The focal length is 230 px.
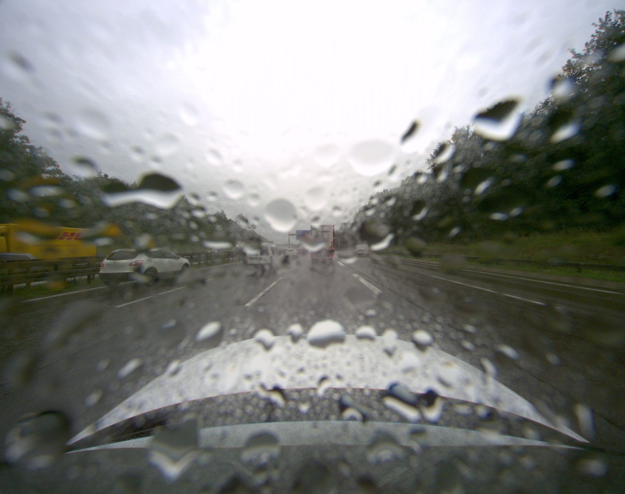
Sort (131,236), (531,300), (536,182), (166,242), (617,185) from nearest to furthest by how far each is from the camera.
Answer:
1. (531,300)
2. (617,185)
3. (536,182)
4. (131,236)
5. (166,242)

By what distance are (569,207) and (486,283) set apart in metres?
19.8

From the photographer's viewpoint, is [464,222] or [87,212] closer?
[464,222]

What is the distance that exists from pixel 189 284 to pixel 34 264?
17.1 feet

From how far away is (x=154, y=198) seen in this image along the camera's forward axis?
236 feet

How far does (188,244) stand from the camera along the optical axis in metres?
75.2

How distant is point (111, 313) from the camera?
8.86 m

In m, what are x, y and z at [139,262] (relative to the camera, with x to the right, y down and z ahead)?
(-7.16, 0.66, 9.45)

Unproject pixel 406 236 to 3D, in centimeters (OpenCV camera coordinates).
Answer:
(2224, -222, 5782)

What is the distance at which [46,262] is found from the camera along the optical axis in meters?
8.93

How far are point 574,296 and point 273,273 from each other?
12689 mm

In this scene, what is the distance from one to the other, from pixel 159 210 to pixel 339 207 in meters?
69.8

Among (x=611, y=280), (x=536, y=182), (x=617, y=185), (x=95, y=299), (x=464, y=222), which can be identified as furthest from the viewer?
(x=464, y=222)

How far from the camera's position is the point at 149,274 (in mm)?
9857

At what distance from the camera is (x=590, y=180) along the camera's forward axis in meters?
18.5

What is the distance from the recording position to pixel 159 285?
33.8 ft

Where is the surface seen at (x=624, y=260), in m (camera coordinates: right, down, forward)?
(16.18, 0.76, 12.31)

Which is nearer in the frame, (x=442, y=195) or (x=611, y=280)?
(x=611, y=280)

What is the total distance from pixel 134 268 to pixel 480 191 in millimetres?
37238

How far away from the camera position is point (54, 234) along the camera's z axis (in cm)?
1909

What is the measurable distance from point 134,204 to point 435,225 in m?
76.6

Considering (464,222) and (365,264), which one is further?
(464,222)

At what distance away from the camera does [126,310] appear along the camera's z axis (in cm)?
896
